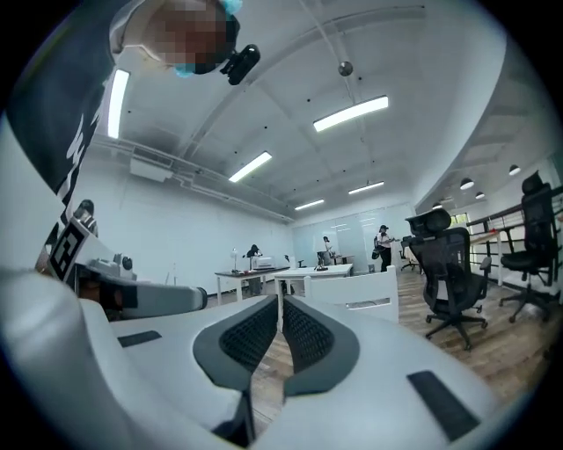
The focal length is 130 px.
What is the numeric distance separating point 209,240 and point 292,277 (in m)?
2.974

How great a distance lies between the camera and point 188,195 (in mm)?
3176

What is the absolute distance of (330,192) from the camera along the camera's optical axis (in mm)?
5611

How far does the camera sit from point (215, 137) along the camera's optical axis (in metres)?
2.449

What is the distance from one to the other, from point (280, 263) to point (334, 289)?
5189 mm

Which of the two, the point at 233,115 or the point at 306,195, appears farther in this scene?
the point at 306,195

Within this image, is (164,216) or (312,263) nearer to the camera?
(164,216)

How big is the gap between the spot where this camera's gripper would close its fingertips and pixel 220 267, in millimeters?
3983

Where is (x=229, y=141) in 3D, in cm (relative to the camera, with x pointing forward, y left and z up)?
(266.7, 122.9, 201.7)

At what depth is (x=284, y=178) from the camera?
14.934ft

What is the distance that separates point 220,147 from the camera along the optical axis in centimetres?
275.0

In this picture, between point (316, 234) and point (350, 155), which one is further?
point (316, 234)

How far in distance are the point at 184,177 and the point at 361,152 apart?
15.931ft

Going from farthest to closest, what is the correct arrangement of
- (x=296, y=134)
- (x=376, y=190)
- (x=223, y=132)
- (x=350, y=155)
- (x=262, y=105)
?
(x=376, y=190)
(x=350, y=155)
(x=296, y=134)
(x=223, y=132)
(x=262, y=105)

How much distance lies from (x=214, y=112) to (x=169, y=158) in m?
1.318

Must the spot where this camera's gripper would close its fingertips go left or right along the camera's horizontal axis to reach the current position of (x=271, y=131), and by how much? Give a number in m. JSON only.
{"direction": "left", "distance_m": 0.222}

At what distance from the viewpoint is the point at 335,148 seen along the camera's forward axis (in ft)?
10.547

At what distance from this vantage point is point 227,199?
12.002ft

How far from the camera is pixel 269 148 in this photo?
309.2 centimetres

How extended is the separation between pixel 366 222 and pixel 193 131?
6.051 metres

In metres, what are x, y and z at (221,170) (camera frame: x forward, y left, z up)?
(3.577, 1.806, 1.730)

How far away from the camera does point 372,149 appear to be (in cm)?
317.3

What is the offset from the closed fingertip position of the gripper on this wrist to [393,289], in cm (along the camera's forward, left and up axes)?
(26.2, -41.4, -17.2)

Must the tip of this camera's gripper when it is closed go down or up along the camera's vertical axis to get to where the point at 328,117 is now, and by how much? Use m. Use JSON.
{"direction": "up", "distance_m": 1.667}

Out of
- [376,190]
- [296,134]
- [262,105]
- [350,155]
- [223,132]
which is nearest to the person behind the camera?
[262,105]

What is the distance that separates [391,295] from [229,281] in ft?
13.422

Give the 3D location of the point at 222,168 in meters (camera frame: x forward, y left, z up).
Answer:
(3.504, 1.746, 1.749)
